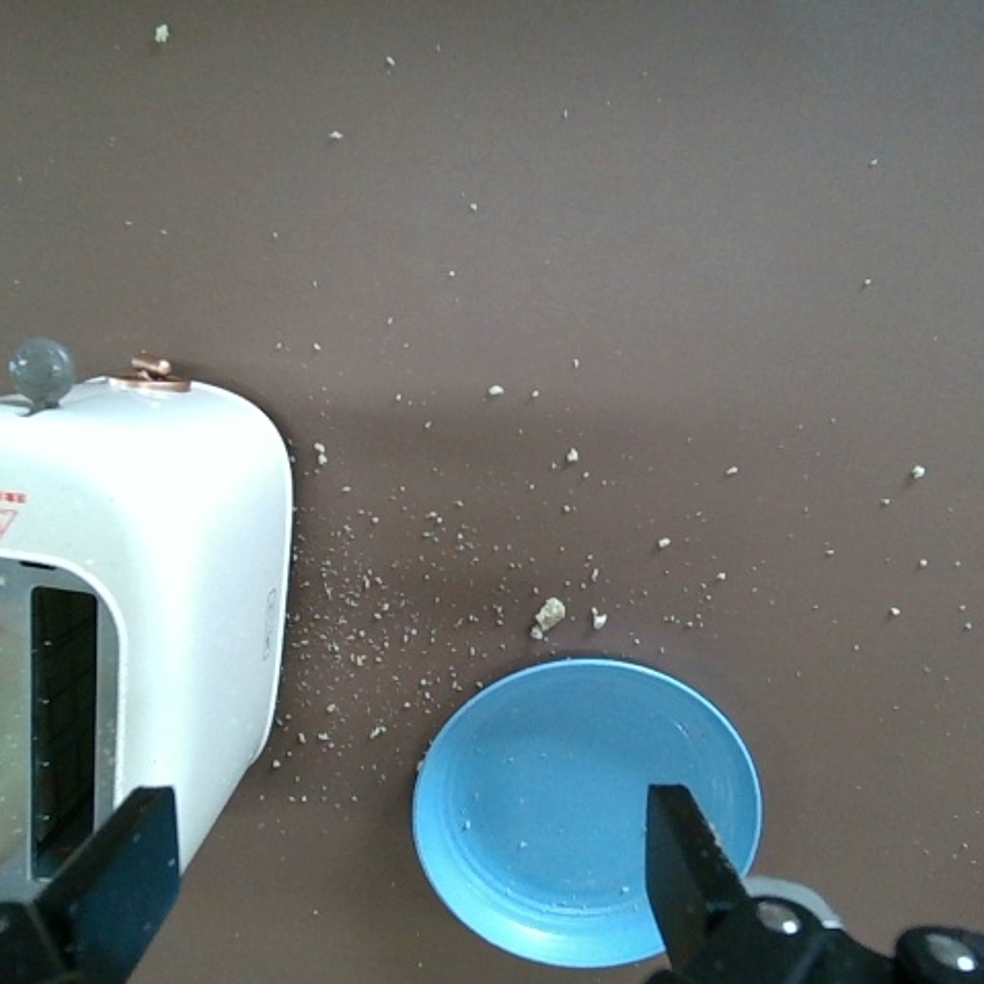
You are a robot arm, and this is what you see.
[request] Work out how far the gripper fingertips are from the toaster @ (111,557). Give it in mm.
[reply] 169mm
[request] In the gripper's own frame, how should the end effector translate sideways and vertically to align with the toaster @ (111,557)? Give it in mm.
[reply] left by 115mm, up by 32mm
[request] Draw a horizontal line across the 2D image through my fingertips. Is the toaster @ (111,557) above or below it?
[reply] above
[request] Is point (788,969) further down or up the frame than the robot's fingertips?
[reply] down
